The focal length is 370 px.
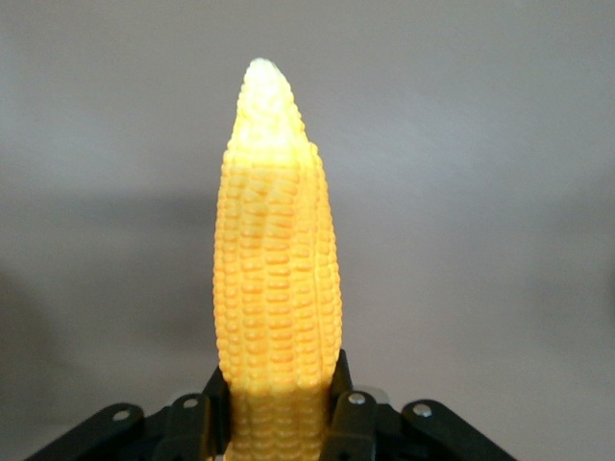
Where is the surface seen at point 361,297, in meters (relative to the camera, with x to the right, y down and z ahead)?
(0.049, 0.062, 0.352)

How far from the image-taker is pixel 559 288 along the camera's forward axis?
0.350m

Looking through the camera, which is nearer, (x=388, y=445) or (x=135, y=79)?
(x=388, y=445)

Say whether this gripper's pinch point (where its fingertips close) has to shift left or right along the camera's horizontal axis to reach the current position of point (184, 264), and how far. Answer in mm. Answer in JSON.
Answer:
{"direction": "left", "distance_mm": 107}

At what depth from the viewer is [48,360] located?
1.195 ft

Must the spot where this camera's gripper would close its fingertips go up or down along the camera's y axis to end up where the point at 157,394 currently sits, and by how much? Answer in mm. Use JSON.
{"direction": "down", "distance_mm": 103}

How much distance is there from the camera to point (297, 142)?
0.482ft

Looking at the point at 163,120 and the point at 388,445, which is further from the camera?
the point at 163,120

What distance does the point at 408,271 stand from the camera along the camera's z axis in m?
0.348

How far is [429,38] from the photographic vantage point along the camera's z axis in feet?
1.042

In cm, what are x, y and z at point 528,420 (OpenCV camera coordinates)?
(22.0, 18.9, 37.0)

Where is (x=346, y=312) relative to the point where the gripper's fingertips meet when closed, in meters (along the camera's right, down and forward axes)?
(0.046, 0.017, 0.191)

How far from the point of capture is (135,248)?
13.66 inches

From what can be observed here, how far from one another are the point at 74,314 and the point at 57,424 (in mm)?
120

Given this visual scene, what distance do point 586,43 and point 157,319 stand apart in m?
0.459

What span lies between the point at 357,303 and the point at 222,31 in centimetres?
27.1

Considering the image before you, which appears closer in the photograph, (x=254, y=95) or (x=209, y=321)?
(x=254, y=95)

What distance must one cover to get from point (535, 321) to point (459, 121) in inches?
8.04

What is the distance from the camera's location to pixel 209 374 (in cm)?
36.5

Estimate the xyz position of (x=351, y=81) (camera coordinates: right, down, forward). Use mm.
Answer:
(36, -132, 323)

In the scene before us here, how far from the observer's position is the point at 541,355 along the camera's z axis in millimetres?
360

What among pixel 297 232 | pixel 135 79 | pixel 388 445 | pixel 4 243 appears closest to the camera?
pixel 388 445

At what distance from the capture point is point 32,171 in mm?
337

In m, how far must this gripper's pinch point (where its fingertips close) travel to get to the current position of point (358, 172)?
0.213

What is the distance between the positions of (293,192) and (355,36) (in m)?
0.237

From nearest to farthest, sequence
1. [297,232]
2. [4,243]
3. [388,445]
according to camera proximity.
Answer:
[388,445] < [297,232] < [4,243]

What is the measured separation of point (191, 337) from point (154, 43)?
0.886 ft
